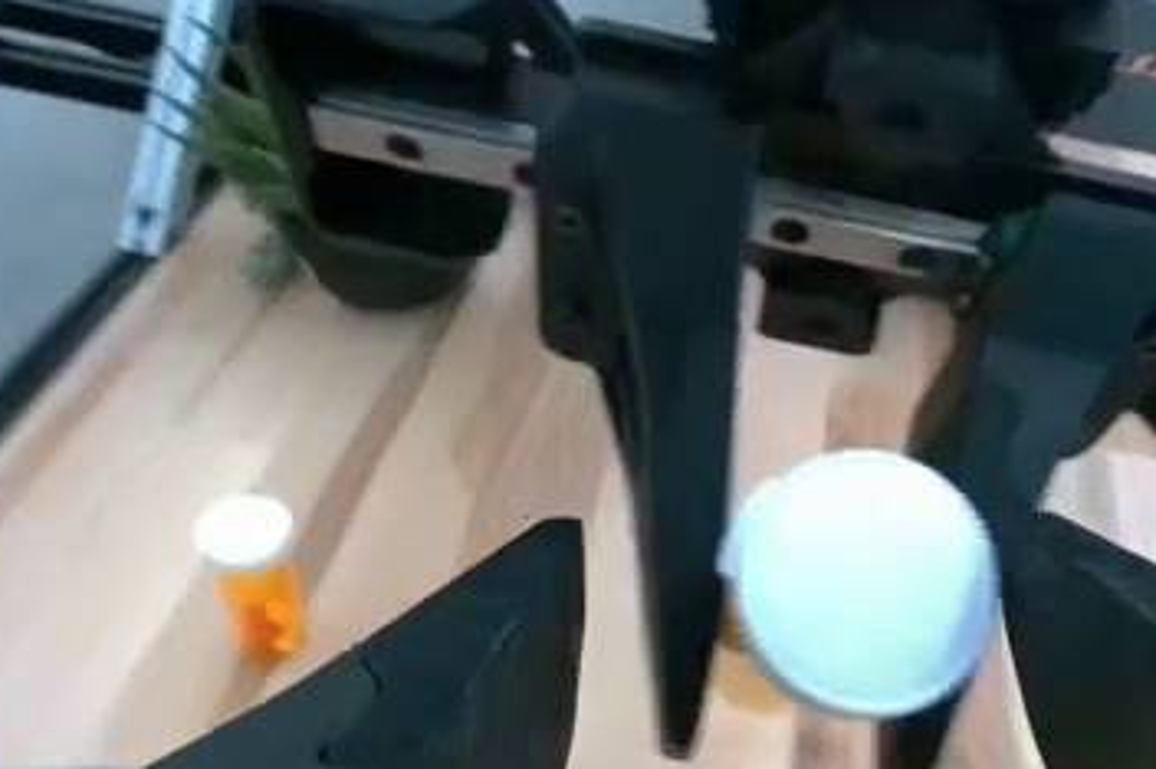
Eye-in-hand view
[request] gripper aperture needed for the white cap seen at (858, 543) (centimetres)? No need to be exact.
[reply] About 3 cm.
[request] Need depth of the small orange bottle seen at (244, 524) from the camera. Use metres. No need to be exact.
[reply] About 0.33 m.
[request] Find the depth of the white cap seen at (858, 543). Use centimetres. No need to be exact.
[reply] About 11 cm.
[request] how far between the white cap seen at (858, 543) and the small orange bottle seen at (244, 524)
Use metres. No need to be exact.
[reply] About 0.27 m.
